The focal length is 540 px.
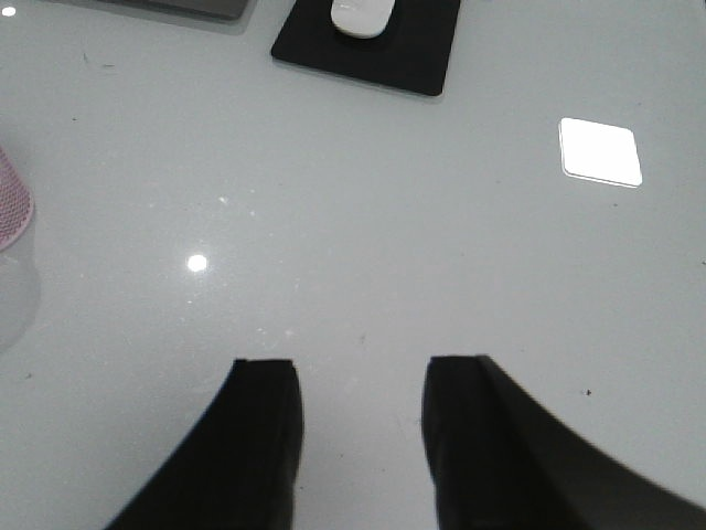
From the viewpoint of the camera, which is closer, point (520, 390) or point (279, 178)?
point (520, 390)

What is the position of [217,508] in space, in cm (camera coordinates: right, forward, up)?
(-1.7, 7.1, -3.3)

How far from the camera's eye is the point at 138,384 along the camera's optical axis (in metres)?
0.326

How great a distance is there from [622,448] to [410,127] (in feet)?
0.955

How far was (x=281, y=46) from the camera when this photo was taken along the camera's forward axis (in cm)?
51.4

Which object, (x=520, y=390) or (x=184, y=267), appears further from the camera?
(x=184, y=267)

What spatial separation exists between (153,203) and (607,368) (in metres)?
0.337

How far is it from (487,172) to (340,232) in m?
0.141

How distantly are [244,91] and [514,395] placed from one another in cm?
43.5

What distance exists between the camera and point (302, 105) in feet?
1.561

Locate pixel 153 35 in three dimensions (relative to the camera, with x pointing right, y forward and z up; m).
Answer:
(-0.181, 0.505, 0.200)

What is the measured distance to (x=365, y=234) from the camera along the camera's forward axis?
406mm

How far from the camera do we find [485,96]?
50.9 centimetres

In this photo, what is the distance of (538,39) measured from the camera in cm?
57.0

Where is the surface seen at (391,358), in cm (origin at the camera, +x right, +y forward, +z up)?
(2.7, 35.3, -6.9)

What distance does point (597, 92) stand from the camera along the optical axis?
0.530 metres

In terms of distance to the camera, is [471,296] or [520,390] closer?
[520,390]

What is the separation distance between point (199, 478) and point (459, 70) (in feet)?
1.679

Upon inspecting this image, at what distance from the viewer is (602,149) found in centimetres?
48.5

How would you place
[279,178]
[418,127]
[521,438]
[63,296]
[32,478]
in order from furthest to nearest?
[418,127]
[279,178]
[63,296]
[32,478]
[521,438]

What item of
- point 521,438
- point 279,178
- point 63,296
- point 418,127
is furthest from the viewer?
point 418,127

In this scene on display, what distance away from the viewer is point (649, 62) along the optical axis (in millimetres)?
568

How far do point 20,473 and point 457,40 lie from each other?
1.675 ft
